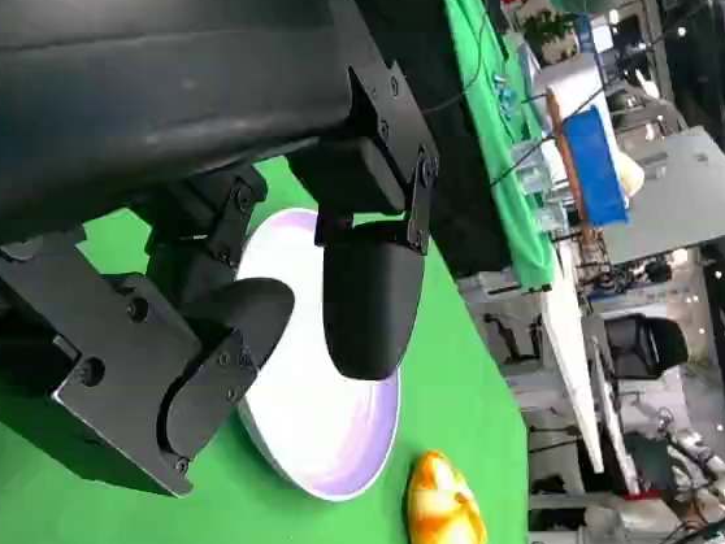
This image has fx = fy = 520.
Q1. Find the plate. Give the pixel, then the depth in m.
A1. column 330, row 443, 0.36 m

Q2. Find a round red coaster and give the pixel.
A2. Not in frame

